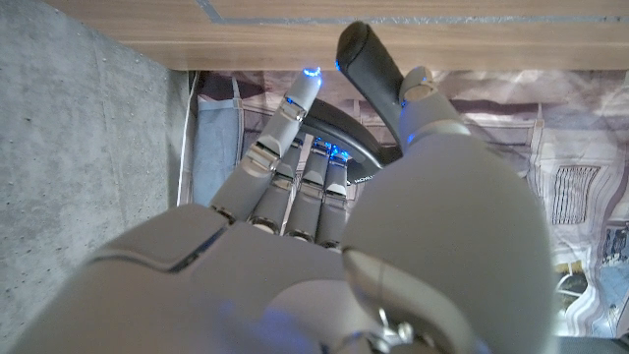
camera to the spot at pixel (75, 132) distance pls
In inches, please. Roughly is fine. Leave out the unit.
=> 14
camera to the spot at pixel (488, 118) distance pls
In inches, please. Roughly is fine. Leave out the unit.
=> 25
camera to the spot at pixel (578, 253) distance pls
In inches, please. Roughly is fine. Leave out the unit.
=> 28
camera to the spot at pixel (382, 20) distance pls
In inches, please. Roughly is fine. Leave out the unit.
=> 14
